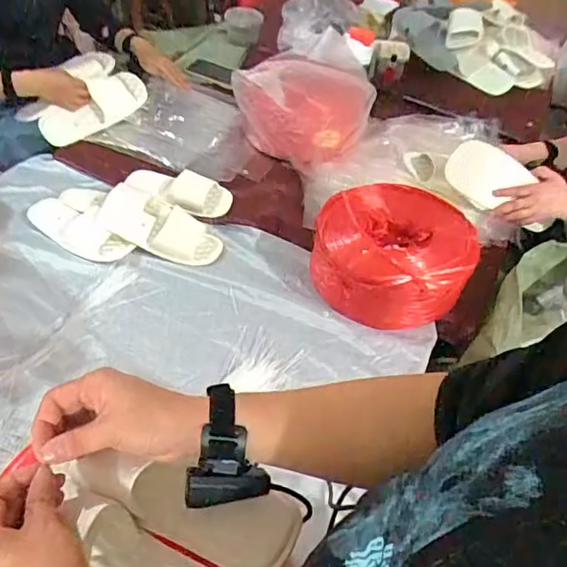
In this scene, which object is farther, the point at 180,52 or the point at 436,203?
the point at 180,52

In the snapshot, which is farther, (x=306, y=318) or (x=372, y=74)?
(x=372, y=74)

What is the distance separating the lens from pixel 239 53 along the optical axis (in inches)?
71.07

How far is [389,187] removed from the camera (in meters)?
1.067

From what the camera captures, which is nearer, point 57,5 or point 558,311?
point 558,311

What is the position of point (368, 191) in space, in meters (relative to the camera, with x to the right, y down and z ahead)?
(0.162, -0.176, 1.041)

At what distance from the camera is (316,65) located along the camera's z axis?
133.2 cm

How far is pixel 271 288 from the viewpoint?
3.322 ft

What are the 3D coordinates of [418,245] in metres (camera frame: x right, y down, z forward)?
(0.241, -0.067, 0.968)

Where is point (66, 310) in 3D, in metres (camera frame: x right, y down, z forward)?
(-0.376, 0.047, 0.939)

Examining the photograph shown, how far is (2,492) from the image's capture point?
394mm

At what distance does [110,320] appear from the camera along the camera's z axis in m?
0.939

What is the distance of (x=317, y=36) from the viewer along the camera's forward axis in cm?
140.2

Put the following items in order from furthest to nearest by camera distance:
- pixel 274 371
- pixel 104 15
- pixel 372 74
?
pixel 104 15 → pixel 372 74 → pixel 274 371

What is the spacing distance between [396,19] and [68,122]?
3.131ft

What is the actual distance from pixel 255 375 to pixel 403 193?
467mm

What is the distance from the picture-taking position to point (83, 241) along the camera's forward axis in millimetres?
1071

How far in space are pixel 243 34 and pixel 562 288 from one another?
1247 millimetres

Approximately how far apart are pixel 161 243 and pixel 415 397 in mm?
747

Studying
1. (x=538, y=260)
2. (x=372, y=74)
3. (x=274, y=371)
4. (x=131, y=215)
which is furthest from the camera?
(x=372, y=74)

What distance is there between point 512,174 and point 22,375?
0.967m

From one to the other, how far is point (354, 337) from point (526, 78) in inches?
42.45

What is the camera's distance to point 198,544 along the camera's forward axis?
461 millimetres
